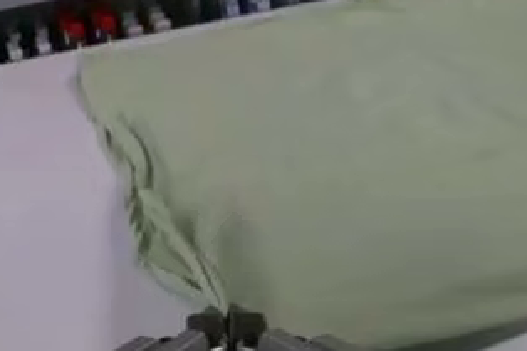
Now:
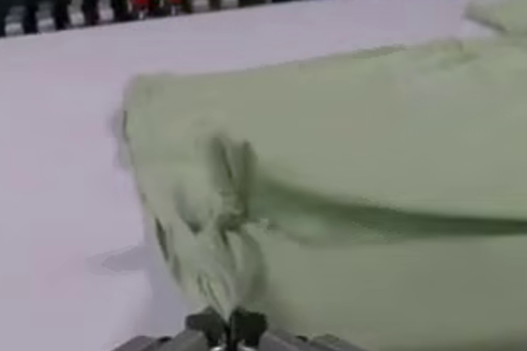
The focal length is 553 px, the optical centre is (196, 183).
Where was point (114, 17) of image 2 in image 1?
[53, 50]
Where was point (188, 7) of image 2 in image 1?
[124, 34]
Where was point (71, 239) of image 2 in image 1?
[22, 243]
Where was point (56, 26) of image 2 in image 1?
out of view
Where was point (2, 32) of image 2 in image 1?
out of view
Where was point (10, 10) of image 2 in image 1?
out of view
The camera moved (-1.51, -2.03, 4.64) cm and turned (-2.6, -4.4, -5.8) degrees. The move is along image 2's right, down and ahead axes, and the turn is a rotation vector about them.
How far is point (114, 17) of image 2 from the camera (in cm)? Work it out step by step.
Match in image 1: (53, 50)
Lens distortion: small
Corrected for the turn = (53, 50) rotated by (2.6, 4.4, 5.8) degrees = (111, 14)
Shift in x = 111 − 114 = -3 px, too small to triangulate
Estimated depth ≈ 129.1 cm
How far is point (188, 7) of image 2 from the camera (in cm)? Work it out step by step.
Match in image 1: (124, 34)
Lens distortion: small
Corrected for the turn = (124, 34) rotated by (2.6, 4.4, 5.8) degrees = (183, 3)
Shift in x = 183 − 188 = -5 px, too small to triangulate
Estimated depth ≈ 133.3 cm
